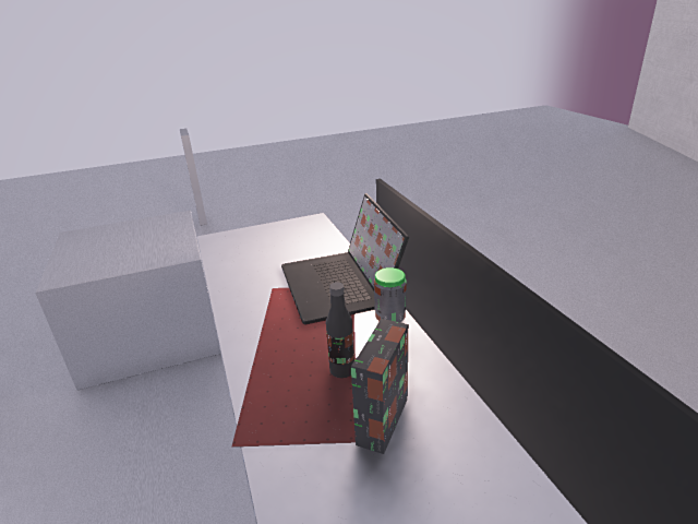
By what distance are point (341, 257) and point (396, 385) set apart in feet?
2.393

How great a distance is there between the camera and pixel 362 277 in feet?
4.851

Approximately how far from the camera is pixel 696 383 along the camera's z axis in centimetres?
189.0

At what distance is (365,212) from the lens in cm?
152.9

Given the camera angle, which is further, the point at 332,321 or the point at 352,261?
the point at 352,261

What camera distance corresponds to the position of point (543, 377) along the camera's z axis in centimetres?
120.8

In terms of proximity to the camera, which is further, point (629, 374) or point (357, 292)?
point (357, 292)

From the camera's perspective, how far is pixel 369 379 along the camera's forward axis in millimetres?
843

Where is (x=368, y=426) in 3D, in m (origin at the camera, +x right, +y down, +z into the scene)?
(0.036, 0.307, 0.902)

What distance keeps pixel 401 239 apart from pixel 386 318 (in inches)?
8.37

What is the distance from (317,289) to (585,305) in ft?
5.222

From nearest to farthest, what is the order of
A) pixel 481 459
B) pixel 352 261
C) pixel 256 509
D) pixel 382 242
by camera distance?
pixel 256 509 → pixel 481 459 → pixel 382 242 → pixel 352 261

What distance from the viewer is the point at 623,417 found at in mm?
986

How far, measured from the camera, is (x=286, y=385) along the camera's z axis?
109.7cm

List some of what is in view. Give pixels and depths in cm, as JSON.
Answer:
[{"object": "laptop", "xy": [348, 266], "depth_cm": 154.0}, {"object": "box", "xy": [380, 384], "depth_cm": 83.9}, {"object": "bottle", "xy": [339, 334], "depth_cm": 105.1}, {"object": "jar", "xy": [389, 295], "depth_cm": 123.0}]

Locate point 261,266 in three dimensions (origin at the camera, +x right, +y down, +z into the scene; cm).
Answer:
(-29.1, 1.6, 159.7)

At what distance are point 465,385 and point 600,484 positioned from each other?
38.6cm

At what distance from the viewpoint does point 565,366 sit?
3.679ft
